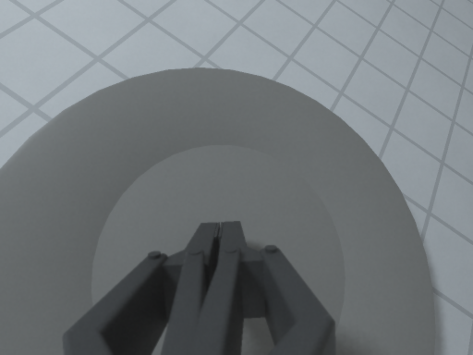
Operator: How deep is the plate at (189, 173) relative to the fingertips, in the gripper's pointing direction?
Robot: 21 mm
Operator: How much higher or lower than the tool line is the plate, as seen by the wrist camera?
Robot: Up 36 mm
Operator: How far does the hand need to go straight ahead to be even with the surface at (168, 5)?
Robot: 83 mm
